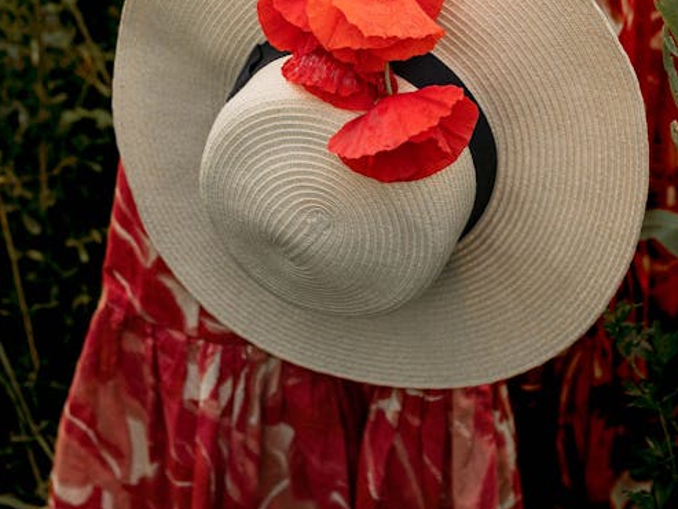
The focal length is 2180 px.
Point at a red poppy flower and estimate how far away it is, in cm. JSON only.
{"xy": [407, 134], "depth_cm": 137.5}
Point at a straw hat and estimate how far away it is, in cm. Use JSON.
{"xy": [345, 223], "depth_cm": 140.7}
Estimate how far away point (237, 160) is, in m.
1.43
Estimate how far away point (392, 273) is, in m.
1.43
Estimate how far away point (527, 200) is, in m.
1.52
